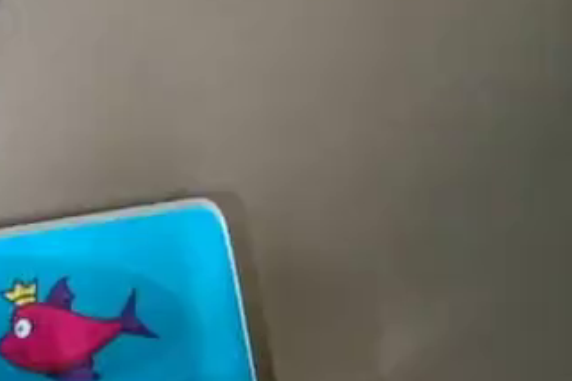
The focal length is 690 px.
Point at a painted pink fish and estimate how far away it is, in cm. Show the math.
Position in the image: (61, 328)
Opposite edges: (9, 325), (157, 336)
Apparent span = sqrt((157 - 9)^2 + (336 - 325)^2) = 148 px
True span: about 2.9 cm
Distance = focal length * true span / apparent span = 690 * 2.9 / 148 = 13.5 cm
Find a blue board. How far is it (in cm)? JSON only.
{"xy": [47, 270], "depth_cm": 13.4}
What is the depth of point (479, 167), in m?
0.130
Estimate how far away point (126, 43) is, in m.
0.125
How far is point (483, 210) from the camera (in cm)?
13.2
